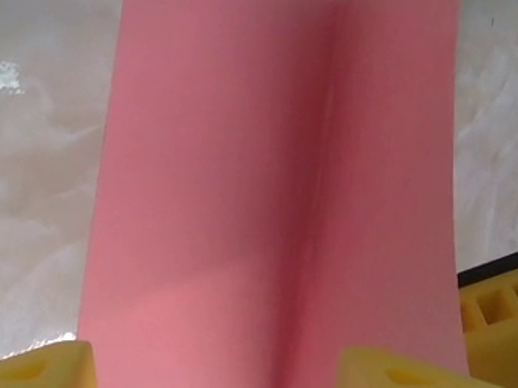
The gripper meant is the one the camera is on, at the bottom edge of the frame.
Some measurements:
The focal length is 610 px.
(1) Relative to where the hand is now, is the pink-red paper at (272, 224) left or right?
Solution: right
(2) How far forward along the gripper's pointing direction does the pink-red paper sit relative to the gripper's fingertips?
Solution: About 0.114 meters.
